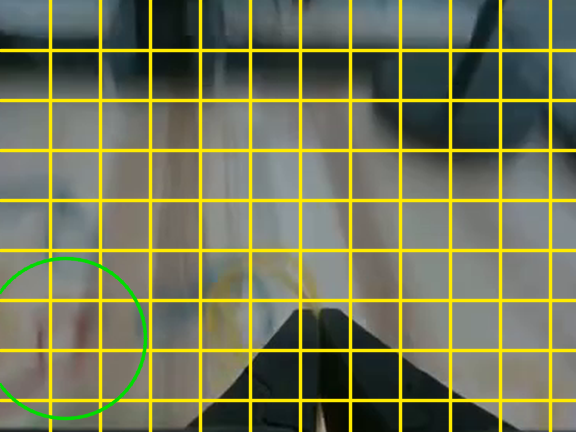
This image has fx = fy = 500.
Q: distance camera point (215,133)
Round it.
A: It's about 45 centimeters away.
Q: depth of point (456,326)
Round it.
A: Close to 31 centimeters.
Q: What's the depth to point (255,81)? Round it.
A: Point (255,81) sits about 52 centimeters away.
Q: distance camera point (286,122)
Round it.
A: That's 47 centimeters.
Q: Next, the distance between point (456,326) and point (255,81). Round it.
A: My estimate is 32 centimeters.
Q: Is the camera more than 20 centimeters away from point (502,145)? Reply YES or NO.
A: YES
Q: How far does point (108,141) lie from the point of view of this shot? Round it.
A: It's about 42 centimeters away.
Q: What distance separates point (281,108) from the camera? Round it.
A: Close to 48 centimeters.
